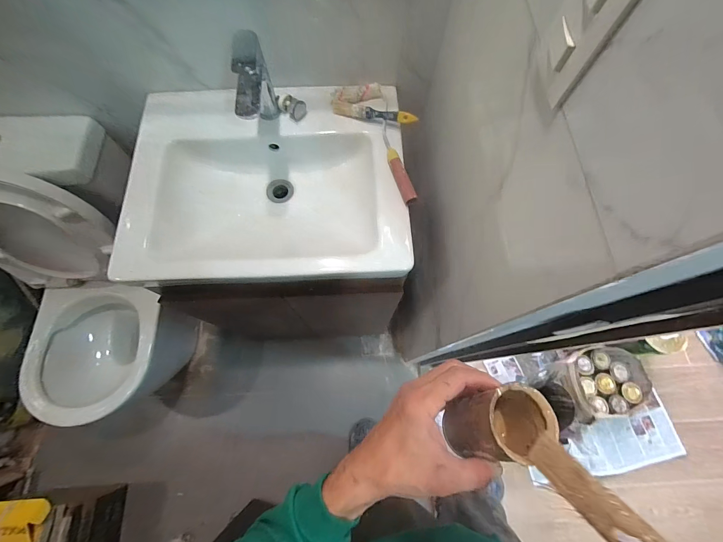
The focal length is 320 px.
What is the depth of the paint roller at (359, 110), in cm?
65.8
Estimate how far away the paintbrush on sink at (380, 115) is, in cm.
66.7
